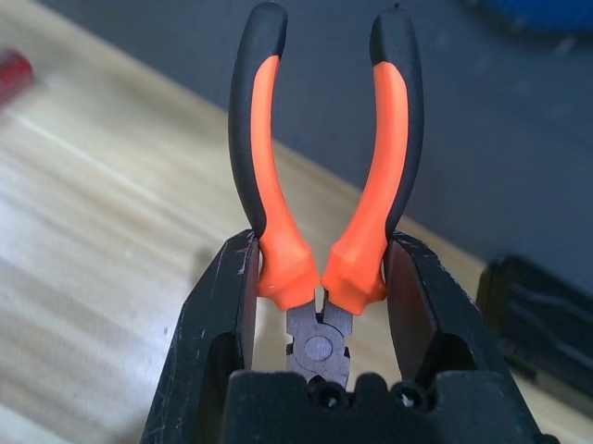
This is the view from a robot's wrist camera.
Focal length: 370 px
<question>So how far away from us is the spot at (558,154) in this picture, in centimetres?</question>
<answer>21.1 centimetres</answer>
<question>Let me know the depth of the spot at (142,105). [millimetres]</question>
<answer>299 millimetres</answer>
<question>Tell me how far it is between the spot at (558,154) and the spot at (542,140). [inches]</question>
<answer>0.5 inches</answer>
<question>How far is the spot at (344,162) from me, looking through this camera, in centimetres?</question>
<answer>28.3 centimetres</answer>
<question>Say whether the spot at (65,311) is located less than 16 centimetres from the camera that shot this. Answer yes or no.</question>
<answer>no</answer>
